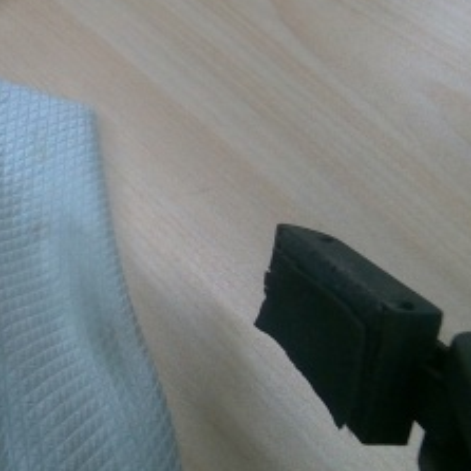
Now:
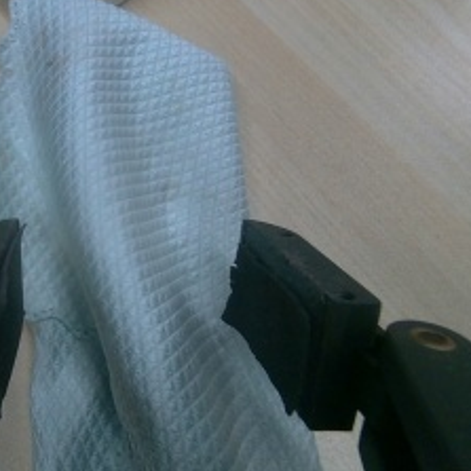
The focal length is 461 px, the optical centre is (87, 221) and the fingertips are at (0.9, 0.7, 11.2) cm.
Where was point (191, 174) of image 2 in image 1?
[59, 213]
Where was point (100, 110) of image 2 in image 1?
out of view
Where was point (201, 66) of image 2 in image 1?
[61, 116]
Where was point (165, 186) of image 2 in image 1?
[38, 227]
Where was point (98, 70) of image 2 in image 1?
out of view
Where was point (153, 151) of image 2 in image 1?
[22, 197]
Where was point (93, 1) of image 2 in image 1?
out of view
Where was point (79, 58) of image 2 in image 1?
out of view
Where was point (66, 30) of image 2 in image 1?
out of view
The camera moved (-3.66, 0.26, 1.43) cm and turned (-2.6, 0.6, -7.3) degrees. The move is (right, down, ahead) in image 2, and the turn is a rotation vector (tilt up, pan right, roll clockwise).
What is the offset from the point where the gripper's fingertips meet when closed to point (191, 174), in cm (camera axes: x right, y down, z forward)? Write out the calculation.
Same point in image 1: (59, 213)
Lens distortion: small
Without the rotation = (59, 213) rotated by (2.6, -0.6, 7.3) degrees = (57, 188)
Disparity in x = 57 − 191 = -134 px
Pixels from centre = 57 − 87 = -30 px
Depth = (focal length × move right − pixels from centre × move ahead) / disparity = (461 × (-3.66) − (-30) × 1.43) / (-134) = (-1687.26 − (-42.9)) / (-134) = -1644.36 / (-134) = 12.3 cm
Right of the camera = (x − centre x) × depth / focal length = (191 − 87) × 12.3 / 461 = 2.8 cm
Down from the camera = (y − centre y) × depth / focal length = (174 − 221) × 12.3 / 461 = -1.3 cm
Offset = (right, down, depth) − fingertips = (2.8, -1.3, 12.3) − (0.9, 0.7, 11.2) = (1.9, -2.0, 1.1) cm
Would closing now pinch that exact spot? no
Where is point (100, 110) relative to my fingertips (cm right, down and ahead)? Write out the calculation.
Same point in image 1: out of view, so can't triangulate
Depth ≈ 11.9 cm
Right of the camera = (x − centre x) × depth / focal length = (100 − 87) × 11.9 / 461 = 0.3 cm
Down from the camera = (y − centre y) × depth / focal length = (110 − 221) × 11.9 / 461 = -2.9 cm
Offset = (right, down, depth) − fingertips = (0.3, -2.9, 11.9) − (0.9, 0.7, 11.2) = (-0.6, -3.6, 0.7) cm
Would closing now pinch that exact spot? no
